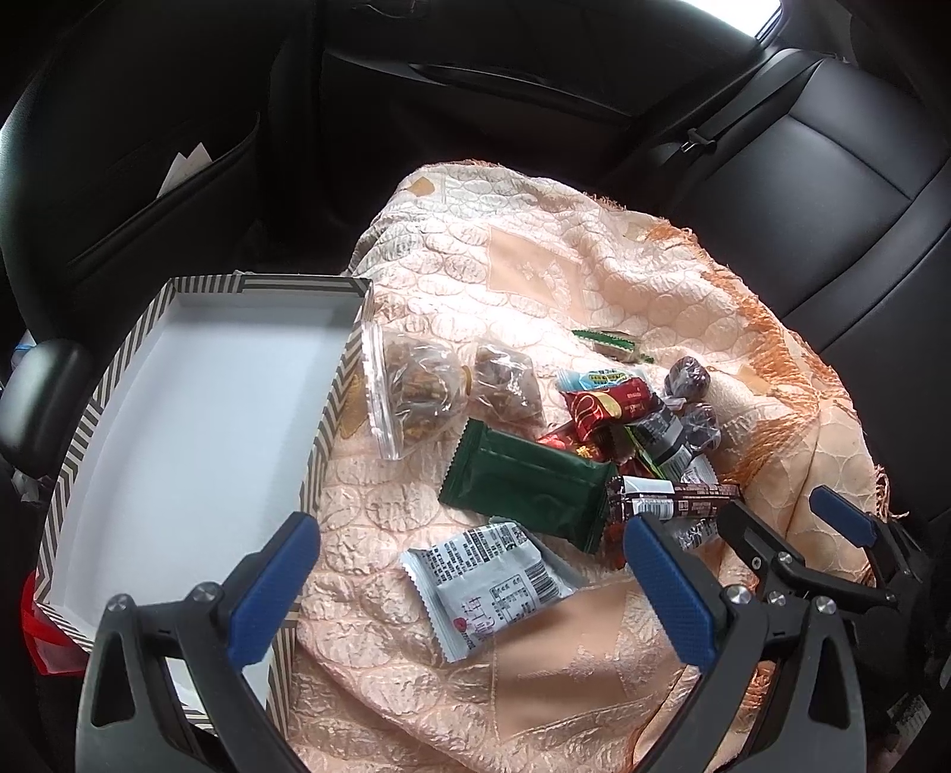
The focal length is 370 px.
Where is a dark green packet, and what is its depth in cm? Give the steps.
Pixel: (500, 473)
Opposite edges: (453, 459), (607, 510)
Span in pixels = √((607 - 453)² + (510 - 459)²) = 162 px
Physical span ≈ 9.3 cm
Distance from the camera = focal length × physical span / span in pixels = 370 × 9.3 / 162 = 21.2 cm
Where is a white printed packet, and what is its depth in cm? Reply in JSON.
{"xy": [487, 578], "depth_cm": 16.9}
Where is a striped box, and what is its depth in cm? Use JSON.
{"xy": [226, 283], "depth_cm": 26.4}
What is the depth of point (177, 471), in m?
0.197
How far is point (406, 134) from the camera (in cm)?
53.2
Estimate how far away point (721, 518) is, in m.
0.135
